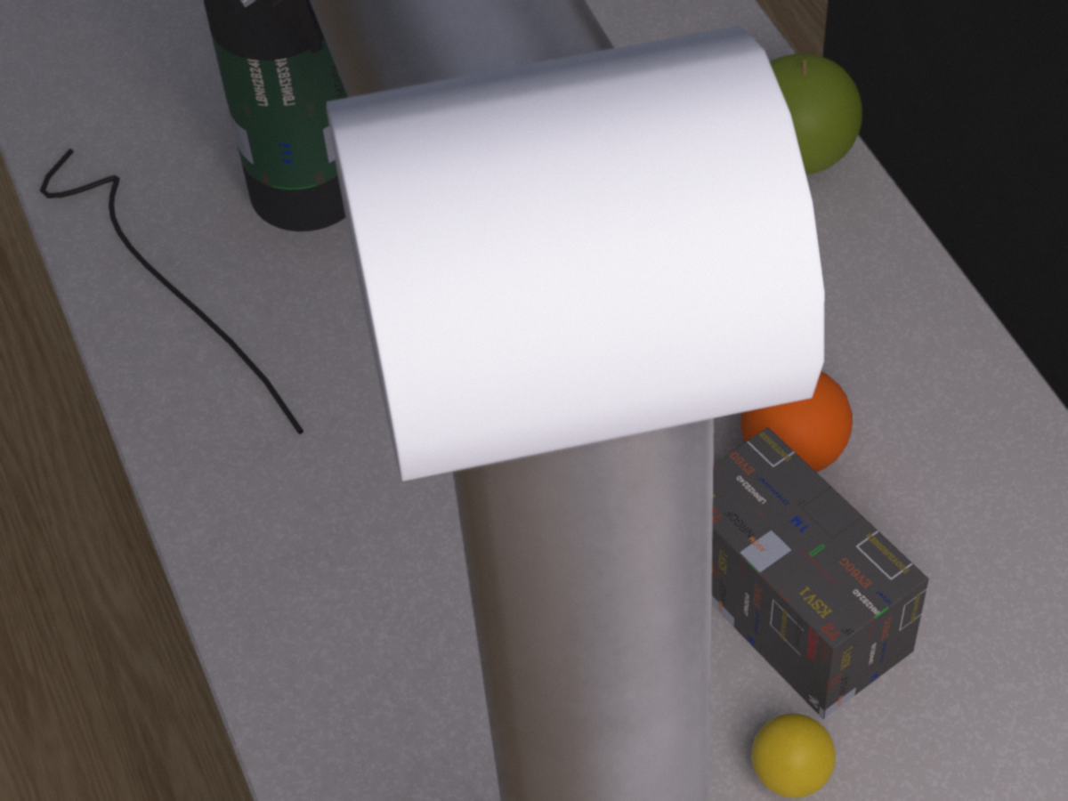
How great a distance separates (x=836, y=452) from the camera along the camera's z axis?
44.56 inches

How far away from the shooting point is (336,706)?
1085 mm

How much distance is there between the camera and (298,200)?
1.267 m

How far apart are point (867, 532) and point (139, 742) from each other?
1190 mm

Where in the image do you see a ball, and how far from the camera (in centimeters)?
(793, 756), 101.1 centimeters

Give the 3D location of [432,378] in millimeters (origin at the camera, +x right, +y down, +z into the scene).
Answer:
(-22, -5, 429)

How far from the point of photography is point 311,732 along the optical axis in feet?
3.532

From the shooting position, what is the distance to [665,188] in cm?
42.9

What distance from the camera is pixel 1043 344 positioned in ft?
5.705

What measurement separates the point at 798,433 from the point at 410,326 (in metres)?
0.715

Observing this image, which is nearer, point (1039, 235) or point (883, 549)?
point (883, 549)

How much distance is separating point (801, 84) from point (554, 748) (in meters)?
0.750

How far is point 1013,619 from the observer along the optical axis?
1098 millimetres

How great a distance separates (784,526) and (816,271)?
2.057ft

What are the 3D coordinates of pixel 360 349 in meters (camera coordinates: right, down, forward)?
(-0.106, -0.031, 1.231)

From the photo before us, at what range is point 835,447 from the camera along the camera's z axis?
3.701ft

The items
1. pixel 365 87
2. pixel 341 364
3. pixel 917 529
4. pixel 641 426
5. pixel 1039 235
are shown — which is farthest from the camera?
pixel 1039 235

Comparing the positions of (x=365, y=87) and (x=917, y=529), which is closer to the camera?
(x=365, y=87)
